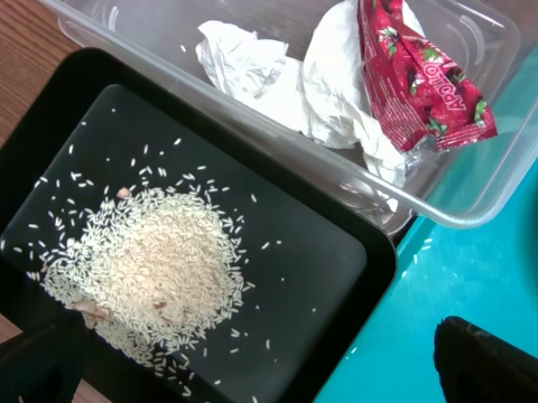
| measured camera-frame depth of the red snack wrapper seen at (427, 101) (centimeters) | 21 |
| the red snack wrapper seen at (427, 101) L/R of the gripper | right |
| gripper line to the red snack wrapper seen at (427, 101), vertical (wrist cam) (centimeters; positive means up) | +3 |
